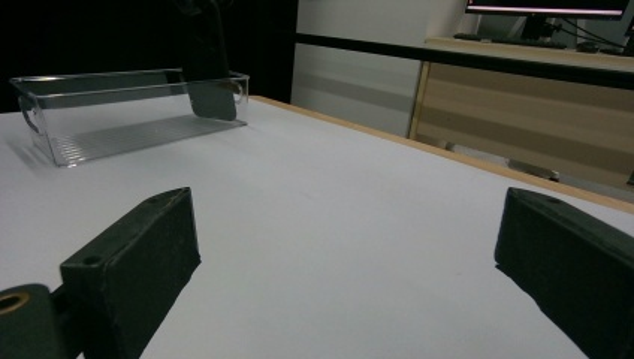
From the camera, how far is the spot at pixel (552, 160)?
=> 48.4 inches
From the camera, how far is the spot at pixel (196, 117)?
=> 17.1 inches
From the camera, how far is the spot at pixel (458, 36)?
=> 58.0 inches
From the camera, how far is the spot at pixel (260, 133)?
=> 18.7 inches
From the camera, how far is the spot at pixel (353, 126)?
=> 23.6 inches
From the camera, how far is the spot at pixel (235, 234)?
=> 10.1 inches
